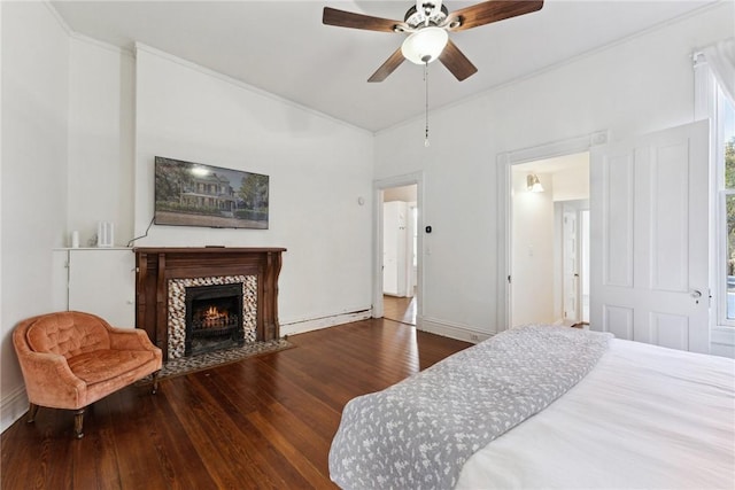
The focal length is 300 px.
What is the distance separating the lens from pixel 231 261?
3.59 m

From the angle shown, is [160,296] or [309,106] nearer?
[160,296]

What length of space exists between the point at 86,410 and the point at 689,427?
3.44m

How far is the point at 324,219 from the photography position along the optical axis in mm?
4586

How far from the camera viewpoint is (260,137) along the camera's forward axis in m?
3.89

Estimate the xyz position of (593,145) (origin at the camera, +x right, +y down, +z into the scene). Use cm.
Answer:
(223, -99, 297)

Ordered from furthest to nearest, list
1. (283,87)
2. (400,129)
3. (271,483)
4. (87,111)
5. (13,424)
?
(400,129)
(283,87)
(87,111)
(13,424)
(271,483)

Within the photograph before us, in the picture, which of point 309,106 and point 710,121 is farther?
point 309,106

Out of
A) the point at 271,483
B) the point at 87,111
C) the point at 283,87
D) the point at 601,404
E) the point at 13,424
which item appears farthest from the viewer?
the point at 283,87

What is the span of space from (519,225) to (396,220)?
396 cm

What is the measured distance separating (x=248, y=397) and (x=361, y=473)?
1.63 metres

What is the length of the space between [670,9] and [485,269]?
2.77 meters

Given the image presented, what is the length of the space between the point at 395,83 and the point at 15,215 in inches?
142

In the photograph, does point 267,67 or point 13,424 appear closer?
point 13,424

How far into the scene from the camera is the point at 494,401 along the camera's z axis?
3.81 ft

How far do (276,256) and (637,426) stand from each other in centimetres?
359

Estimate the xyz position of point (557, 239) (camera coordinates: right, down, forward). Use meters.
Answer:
(2.99, -0.09, 4.74)

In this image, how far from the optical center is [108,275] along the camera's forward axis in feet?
8.95

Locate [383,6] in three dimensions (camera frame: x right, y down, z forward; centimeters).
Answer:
(13, -194, 245)

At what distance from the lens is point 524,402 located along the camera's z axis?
1135 mm

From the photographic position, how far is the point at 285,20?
103 inches

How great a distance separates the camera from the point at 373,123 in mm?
4863

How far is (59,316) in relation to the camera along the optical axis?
229cm
